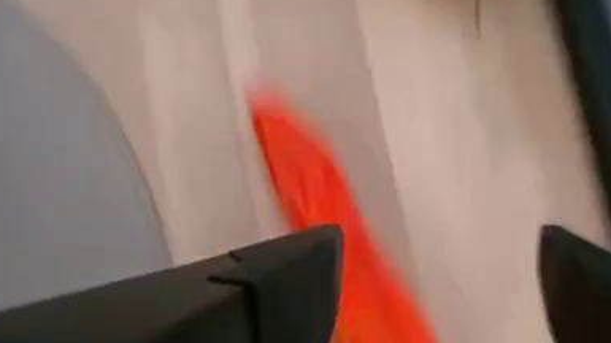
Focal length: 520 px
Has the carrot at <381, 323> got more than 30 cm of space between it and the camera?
Nope

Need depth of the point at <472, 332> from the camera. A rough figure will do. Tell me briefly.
Its depth is about 17 cm.

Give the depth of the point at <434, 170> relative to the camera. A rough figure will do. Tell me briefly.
Looks like 19 cm.

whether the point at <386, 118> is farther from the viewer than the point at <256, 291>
Yep

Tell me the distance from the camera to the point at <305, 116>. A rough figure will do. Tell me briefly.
The depth is 19 cm.

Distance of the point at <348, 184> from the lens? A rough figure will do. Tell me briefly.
18 cm or so.

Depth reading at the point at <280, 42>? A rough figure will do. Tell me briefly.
Maybe 19 cm.

